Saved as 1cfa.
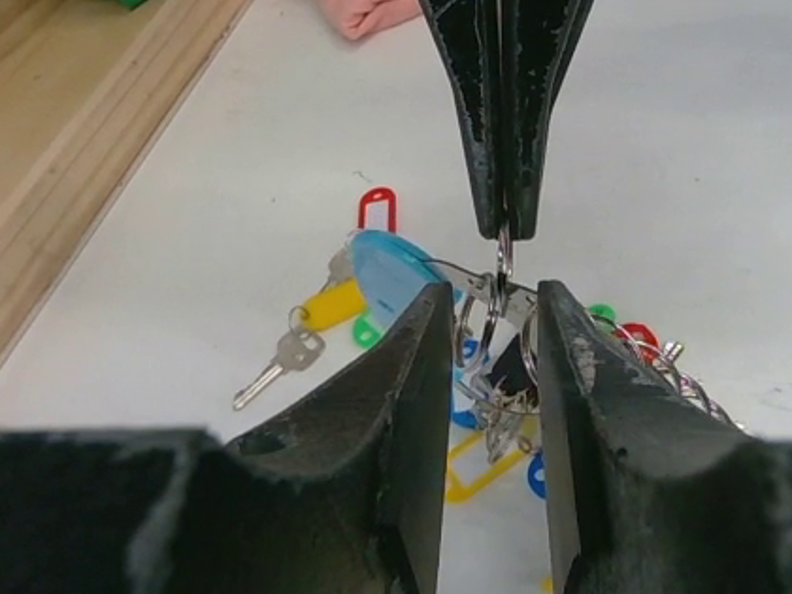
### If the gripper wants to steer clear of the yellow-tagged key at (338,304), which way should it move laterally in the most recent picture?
right

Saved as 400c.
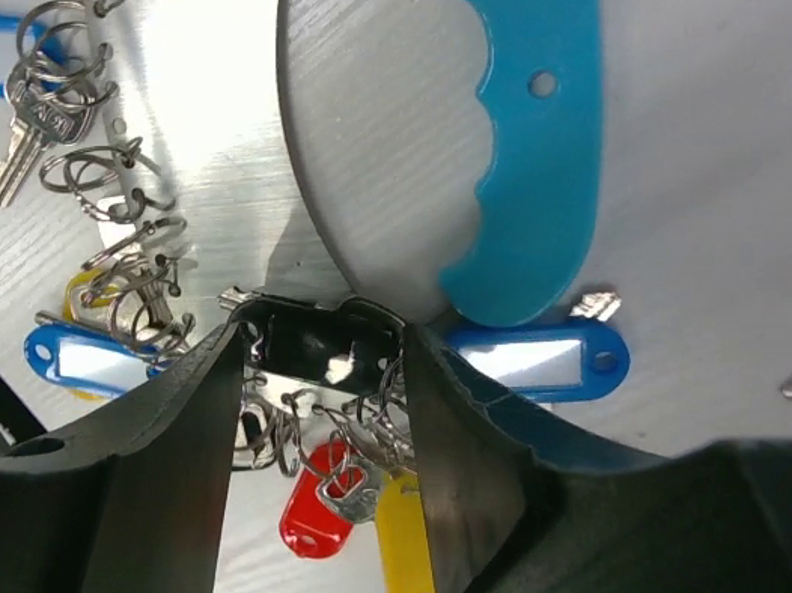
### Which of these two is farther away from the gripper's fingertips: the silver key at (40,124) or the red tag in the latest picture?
the silver key

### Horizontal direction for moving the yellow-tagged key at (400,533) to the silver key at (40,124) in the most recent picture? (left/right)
left

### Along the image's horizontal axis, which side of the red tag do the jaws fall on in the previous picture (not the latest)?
right

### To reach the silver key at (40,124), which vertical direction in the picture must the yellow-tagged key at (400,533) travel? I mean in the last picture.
up

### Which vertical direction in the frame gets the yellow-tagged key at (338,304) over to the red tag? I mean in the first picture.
up

